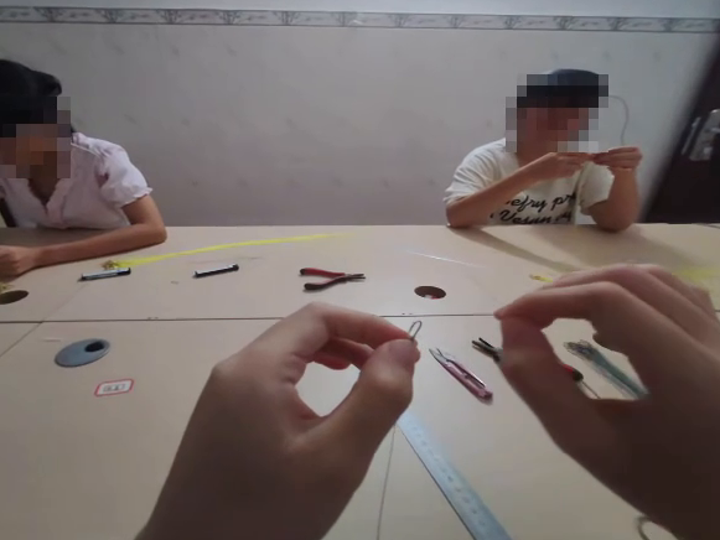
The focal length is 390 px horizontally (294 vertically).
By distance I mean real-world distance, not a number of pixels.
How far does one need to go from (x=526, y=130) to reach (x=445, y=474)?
1.041 metres

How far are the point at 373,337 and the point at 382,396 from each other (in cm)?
2.9

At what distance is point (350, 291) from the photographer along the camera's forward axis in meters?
0.707

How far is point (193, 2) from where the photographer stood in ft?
4.513

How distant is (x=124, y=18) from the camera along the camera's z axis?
4.579ft

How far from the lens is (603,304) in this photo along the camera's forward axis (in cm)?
13.6

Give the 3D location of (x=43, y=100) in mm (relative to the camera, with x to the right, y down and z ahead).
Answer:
(-636, -446, 669)

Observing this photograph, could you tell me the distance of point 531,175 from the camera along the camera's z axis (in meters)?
0.872

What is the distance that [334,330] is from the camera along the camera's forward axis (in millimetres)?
148

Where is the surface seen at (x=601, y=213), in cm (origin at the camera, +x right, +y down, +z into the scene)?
(62.3, -20.0, 107.2)

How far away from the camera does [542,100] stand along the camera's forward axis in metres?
1.002

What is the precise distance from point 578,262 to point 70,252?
108.6cm

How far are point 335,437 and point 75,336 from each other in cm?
58.3

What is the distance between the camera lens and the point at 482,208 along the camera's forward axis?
102.5 centimetres

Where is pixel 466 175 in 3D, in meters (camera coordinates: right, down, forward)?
(0.310, -0.372, 1.148)

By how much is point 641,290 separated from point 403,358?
0.273 ft

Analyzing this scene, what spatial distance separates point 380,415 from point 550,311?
0.073 m

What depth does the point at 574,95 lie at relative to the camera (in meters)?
1.001
